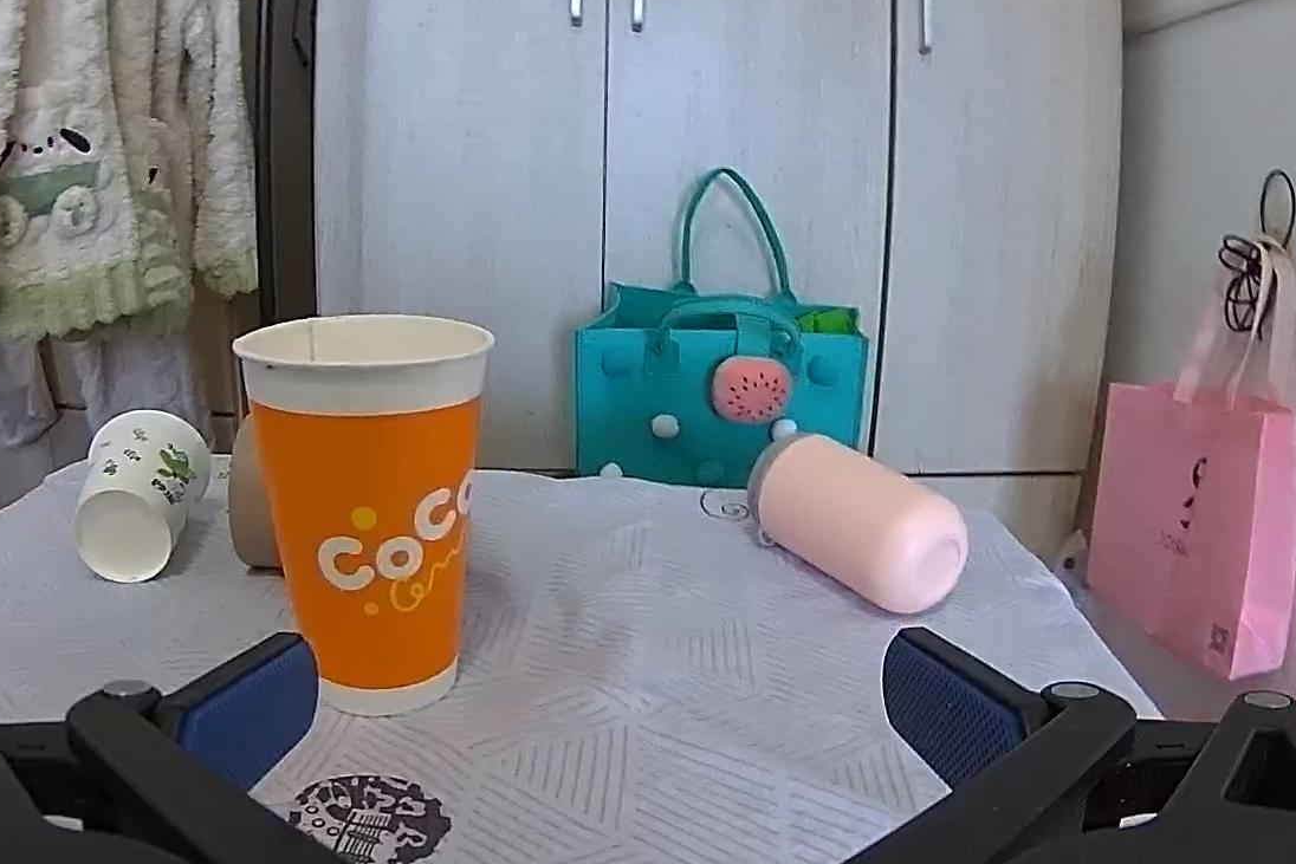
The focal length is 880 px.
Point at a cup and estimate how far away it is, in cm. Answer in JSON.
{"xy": [365, 408], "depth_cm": 26.3}
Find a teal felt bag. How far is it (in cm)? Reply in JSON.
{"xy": [688, 381], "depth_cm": 86.7}
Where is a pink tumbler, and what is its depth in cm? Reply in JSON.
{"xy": [838, 510], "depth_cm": 40.7}
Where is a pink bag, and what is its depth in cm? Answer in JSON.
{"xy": [1193, 514], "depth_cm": 76.1}
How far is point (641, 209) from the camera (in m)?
1.017
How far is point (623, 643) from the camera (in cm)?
36.2
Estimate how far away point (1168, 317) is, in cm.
94.2
